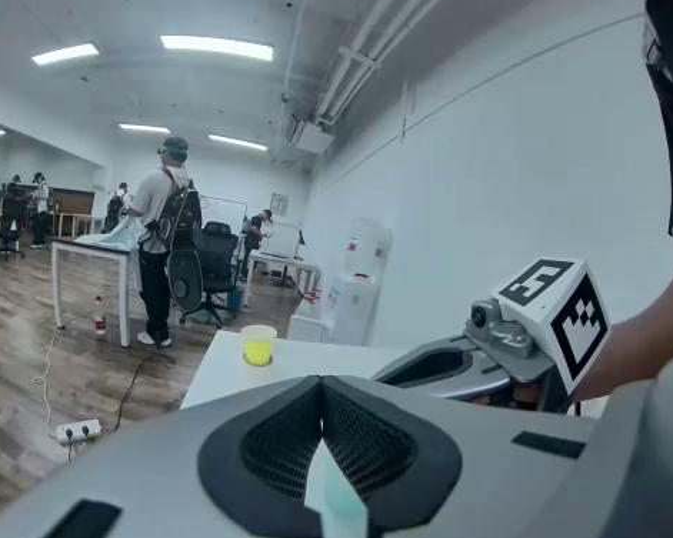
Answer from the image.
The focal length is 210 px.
### Tell me the depth offset from the yellow cup at (x=259, y=346) to the surface at (x=479, y=284). In meters, please.
0.48

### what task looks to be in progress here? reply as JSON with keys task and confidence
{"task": "handling items at a white table with two grippers, one holding something pale teal", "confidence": "low"}

### How far does the person at (x=162, y=251) lie from the point of view of this shot (meters)?
1.29

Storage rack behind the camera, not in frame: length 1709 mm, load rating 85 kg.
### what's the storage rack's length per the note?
The note gives the storage rack's length as 1709 mm.

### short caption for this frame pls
Two grippers at a white table in a shared workspace

### Tell me how far it is between the yellow cup at (x=259, y=346) and the surface at (x=246, y=82). In meters, please.
4.11

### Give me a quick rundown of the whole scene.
A wide-angle view from a gripper in a big white room with wood-look flooring, tables and ceiling strip lights. Several people are standing around, the nearest one wearing a backpack and working at a table. A second gripper with black-and-white markers on a cube is on the right, over a white table.

